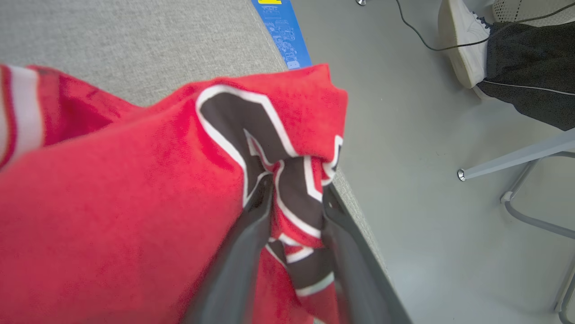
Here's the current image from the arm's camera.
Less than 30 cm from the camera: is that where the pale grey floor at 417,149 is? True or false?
False

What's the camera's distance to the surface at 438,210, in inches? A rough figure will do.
About 27 in

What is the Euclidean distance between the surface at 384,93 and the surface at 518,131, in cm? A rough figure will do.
About 70 cm

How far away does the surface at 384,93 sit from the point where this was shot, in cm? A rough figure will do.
About 74 cm

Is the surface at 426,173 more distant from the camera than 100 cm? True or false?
False

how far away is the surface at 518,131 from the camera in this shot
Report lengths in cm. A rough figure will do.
About 91 cm

